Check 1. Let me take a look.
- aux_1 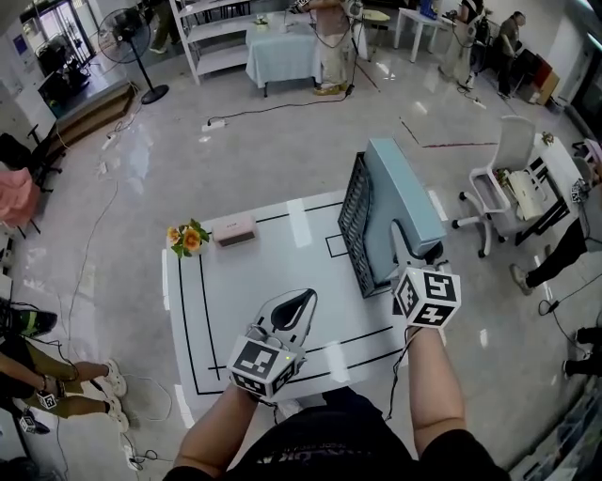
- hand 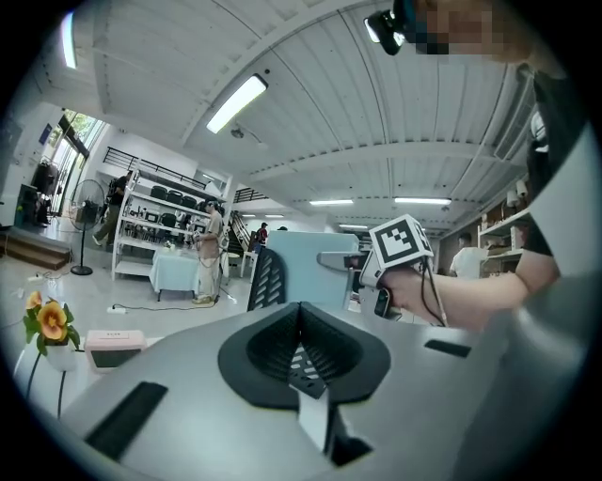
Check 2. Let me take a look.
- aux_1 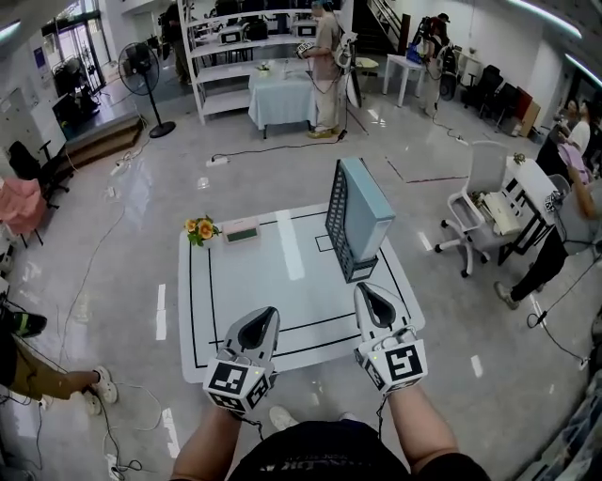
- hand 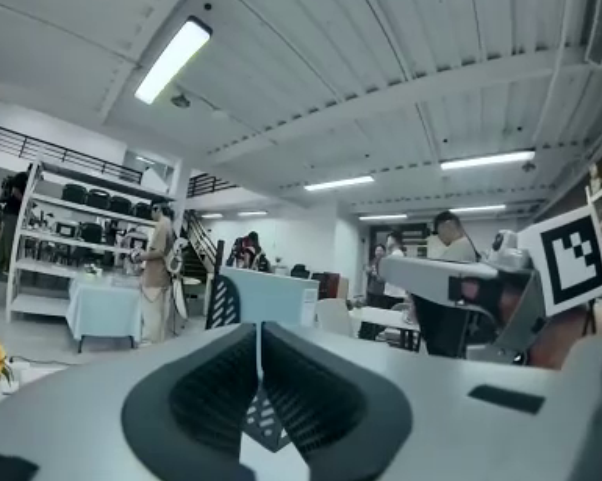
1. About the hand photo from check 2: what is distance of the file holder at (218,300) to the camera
Looks like 1.7 feet.
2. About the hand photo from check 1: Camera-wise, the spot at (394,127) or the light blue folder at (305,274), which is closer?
It looks like the light blue folder at (305,274) is nearer.
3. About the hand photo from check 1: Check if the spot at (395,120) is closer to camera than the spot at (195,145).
Yes.
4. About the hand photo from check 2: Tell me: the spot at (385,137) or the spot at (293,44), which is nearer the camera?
the spot at (293,44)
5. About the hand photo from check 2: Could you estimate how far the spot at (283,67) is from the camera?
Roughly 6.1 feet.
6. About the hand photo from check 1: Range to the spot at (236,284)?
About 10.0 feet.
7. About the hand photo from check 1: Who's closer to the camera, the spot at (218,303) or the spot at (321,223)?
Closer: the spot at (218,303)
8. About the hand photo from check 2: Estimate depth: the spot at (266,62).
It's 5.8 feet away.
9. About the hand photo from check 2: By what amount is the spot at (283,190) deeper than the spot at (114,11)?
My estimate is 13.7 feet.
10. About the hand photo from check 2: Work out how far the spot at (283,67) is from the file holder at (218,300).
~7.3 feet
